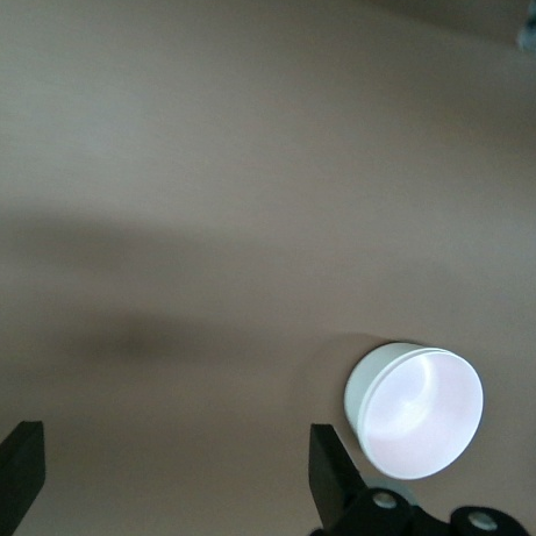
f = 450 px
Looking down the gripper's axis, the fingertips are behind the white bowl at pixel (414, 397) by 9.9 in.
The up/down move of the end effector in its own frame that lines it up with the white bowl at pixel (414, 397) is 3.5 in down.
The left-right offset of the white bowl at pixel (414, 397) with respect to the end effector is 8.1 in right.
